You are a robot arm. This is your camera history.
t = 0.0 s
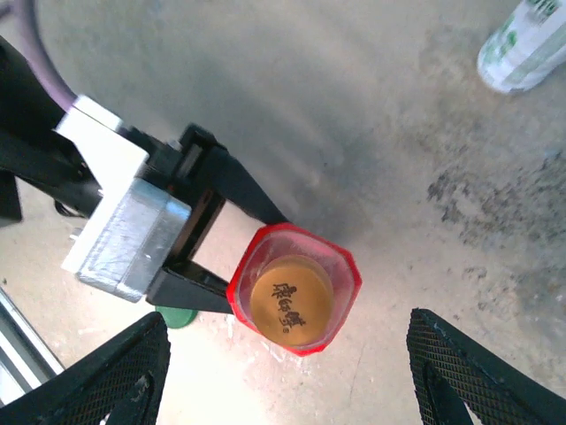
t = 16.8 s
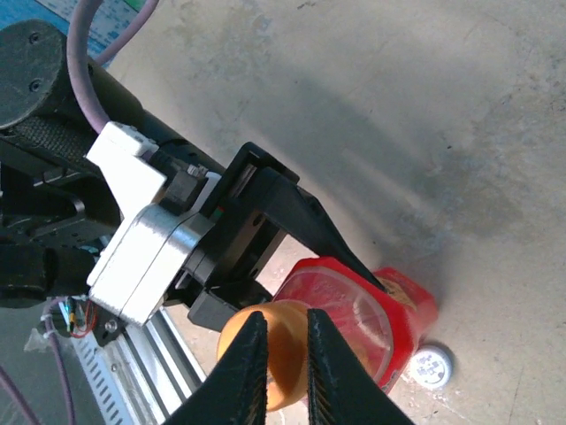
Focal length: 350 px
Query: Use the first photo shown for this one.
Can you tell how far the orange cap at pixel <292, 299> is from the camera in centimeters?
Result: 13 centimeters.
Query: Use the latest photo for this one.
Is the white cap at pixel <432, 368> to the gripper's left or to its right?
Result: Right.
